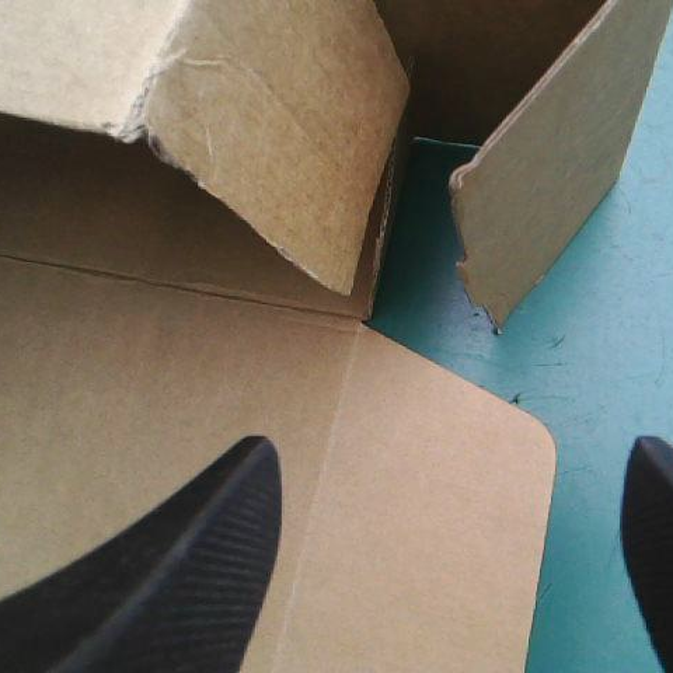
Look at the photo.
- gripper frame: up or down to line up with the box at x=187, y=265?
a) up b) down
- b)
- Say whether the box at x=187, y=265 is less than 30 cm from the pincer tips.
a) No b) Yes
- b)
